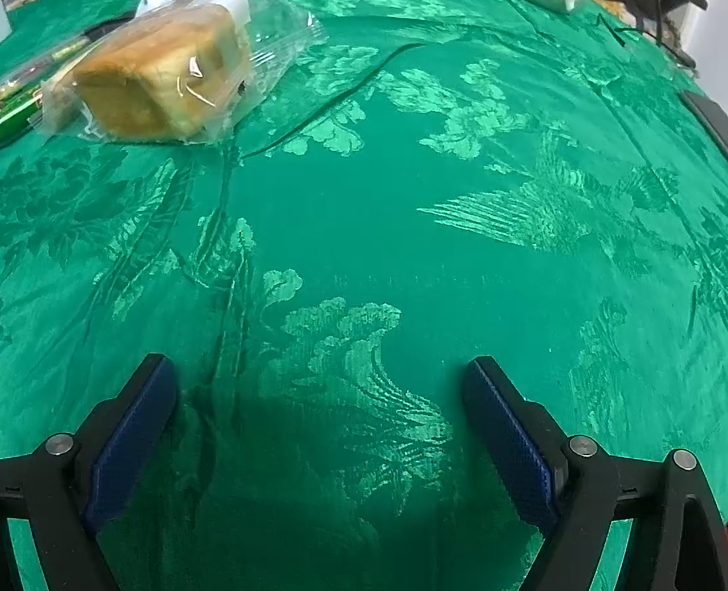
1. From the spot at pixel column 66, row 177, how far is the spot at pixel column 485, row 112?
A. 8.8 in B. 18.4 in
A
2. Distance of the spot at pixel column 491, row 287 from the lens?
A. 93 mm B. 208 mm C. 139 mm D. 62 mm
C
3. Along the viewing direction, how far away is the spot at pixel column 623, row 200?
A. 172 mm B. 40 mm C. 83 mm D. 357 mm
A
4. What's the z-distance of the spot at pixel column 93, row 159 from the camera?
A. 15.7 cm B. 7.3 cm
A
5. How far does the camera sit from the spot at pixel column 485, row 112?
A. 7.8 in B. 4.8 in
A
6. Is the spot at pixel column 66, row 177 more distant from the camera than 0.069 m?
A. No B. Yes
B
